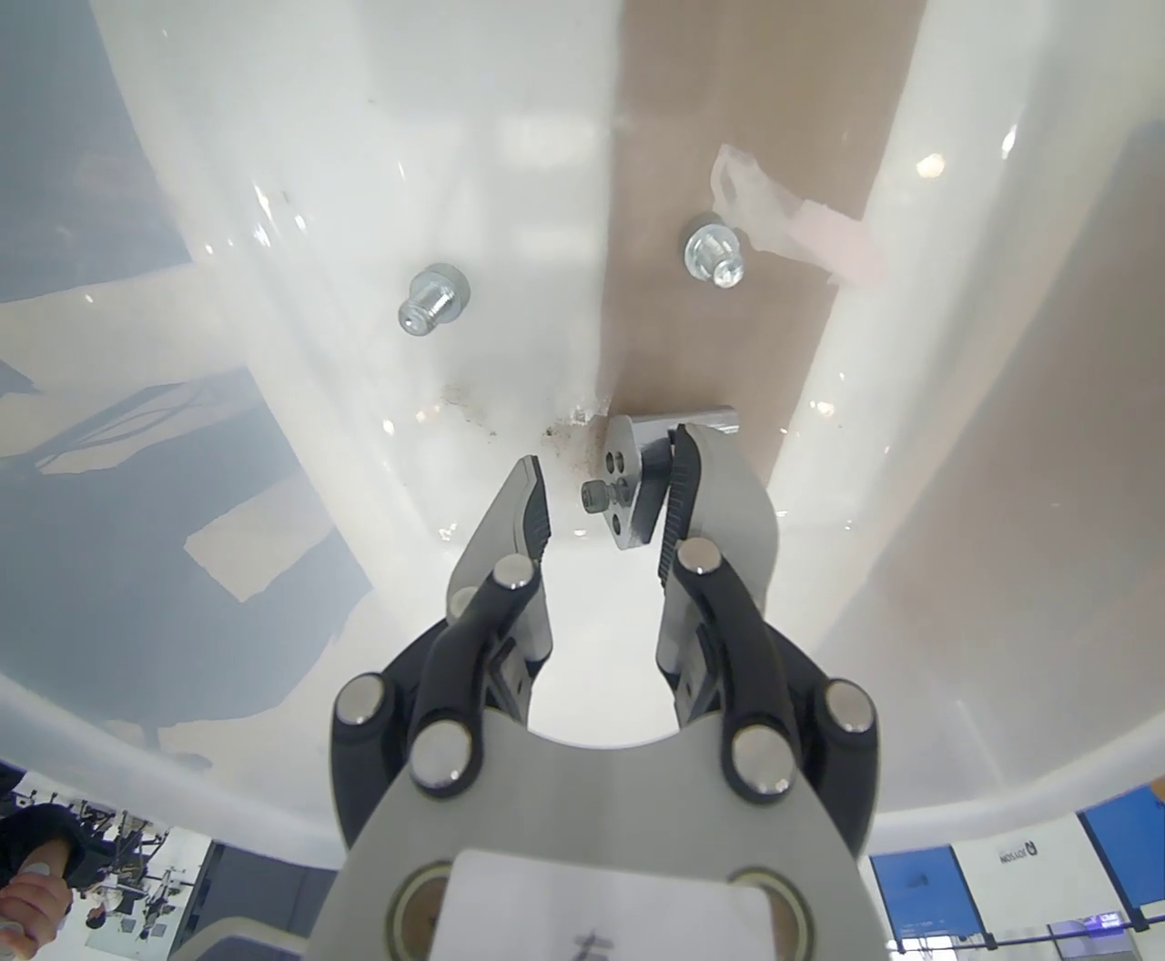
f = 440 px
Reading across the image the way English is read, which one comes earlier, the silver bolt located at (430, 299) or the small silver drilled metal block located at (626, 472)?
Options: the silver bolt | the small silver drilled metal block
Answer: the silver bolt
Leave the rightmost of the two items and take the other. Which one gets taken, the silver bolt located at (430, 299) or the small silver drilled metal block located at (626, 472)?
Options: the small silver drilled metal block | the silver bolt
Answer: the silver bolt
